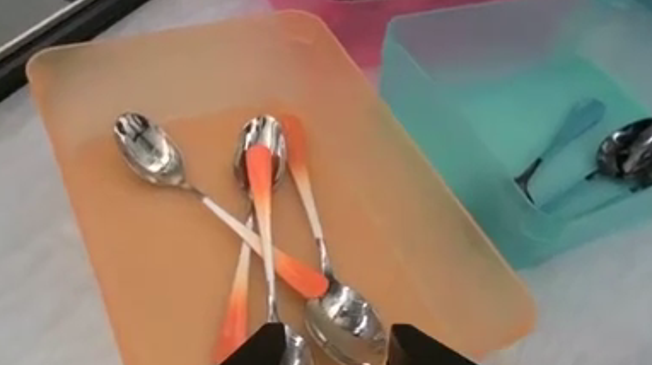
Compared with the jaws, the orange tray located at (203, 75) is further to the left in the image.
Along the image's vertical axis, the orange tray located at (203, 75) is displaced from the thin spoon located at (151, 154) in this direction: up.
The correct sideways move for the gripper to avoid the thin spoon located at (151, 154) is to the right.
